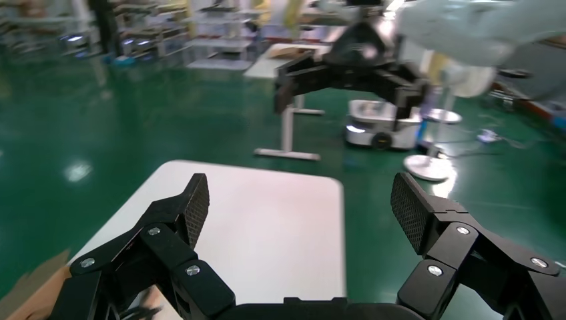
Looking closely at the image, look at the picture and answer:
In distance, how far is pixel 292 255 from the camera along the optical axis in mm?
675

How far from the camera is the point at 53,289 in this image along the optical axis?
53.2 cm

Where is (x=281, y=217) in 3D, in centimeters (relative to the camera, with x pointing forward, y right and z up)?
(77.8, -0.5, -14.5)

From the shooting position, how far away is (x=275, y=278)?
61.9 cm

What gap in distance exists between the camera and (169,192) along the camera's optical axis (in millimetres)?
848

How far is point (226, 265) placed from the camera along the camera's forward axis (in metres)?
0.637

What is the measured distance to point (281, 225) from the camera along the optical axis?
75.5 cm

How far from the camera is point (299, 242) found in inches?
27.95

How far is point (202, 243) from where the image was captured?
687 millimetres

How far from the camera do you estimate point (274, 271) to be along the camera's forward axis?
0.633 metres
